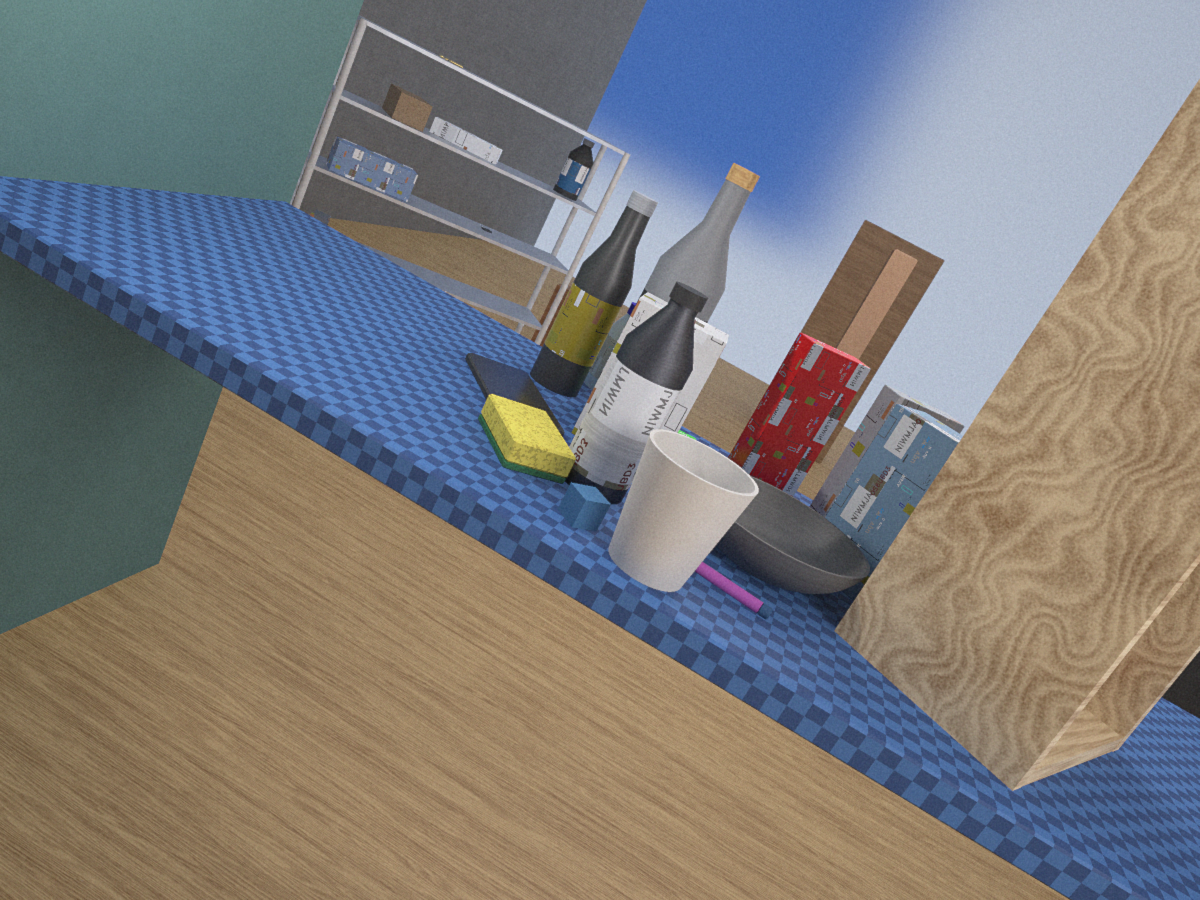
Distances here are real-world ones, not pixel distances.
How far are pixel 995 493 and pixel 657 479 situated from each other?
26.2 cm

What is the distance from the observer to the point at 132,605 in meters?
1.315

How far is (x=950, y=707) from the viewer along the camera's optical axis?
701 mm

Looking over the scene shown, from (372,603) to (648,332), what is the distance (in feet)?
3.319

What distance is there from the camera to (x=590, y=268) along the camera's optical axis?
981 millimetres

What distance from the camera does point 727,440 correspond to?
376.3cm

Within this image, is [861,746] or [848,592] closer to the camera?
[861,746]

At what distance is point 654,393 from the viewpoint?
757mm

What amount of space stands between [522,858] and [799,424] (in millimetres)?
692

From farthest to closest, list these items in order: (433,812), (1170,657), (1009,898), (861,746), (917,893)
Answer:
(1009,898), (917,893), (433,812), (1170,657), (861,746)

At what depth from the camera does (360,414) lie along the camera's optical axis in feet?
2.363

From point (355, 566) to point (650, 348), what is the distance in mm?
1083

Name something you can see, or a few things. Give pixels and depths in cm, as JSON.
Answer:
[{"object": "bowl", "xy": [796, 540], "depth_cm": 88.8}, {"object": "box", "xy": [798, 413], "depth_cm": 104.0}]

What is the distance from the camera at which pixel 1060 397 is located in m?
0.670

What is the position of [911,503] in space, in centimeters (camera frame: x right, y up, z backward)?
(28.4, -4.9, -83.5)

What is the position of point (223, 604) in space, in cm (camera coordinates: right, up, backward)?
(-57.9, -23.8, -140.8)

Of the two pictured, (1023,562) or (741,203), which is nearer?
(1023,562)

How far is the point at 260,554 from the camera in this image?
5.142 feet
